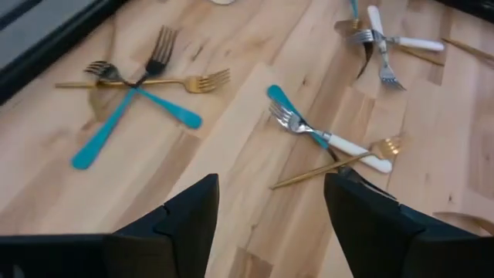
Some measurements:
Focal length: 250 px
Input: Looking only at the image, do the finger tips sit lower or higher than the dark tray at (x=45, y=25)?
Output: lower
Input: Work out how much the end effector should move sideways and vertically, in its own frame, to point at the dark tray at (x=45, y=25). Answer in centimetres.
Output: left by 28.3 cm, then up by 8.8 cm
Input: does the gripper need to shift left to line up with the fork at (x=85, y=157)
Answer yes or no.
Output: yes
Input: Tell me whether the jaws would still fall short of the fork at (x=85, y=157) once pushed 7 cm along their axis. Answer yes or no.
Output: yes
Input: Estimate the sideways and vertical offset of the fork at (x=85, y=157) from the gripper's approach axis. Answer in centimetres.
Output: left by 19.2 cm, then down by 5.5 cm
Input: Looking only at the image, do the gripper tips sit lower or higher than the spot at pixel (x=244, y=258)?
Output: higher
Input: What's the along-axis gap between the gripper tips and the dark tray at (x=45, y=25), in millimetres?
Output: 264 mm
